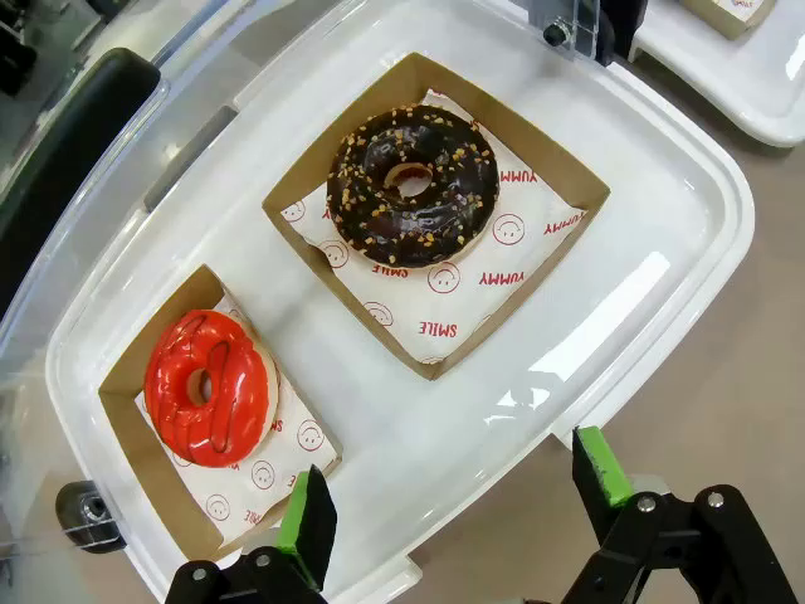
<question>Please work out how wide the donut at 420,141 is. Give it in mm. Tell me briefly.</question>
<answer>roughly 88 mm</answer>
<question>What's the distance to the donut at 420,141 from the camera position, in mm? Tell me briefly.</question>
<answer>234 mm from the camera.</answer>
